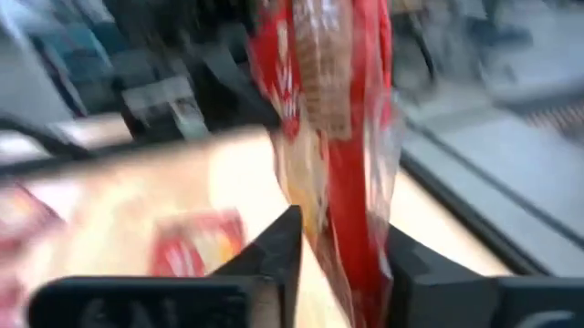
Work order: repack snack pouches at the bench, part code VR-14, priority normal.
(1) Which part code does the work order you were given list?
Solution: The work order lists part code VR-14.
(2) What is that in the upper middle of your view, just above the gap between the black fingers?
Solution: It looks like a shiny red packet or wrapper, blurred and hanging down between the fingers.
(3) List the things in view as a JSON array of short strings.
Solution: ["black gripper fingers", "shiny red packet", "red items on the surface", "pale tan surface", "grey floor"]
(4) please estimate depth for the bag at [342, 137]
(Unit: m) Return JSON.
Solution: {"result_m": 0.077}
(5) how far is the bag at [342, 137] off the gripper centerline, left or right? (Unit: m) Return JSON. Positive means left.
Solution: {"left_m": -0.002}
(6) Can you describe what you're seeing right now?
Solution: A blurry view shows a red, shiny packet between two black gripper fingers, above a pale tan surface with other red items on it and a dark, cluttered background.
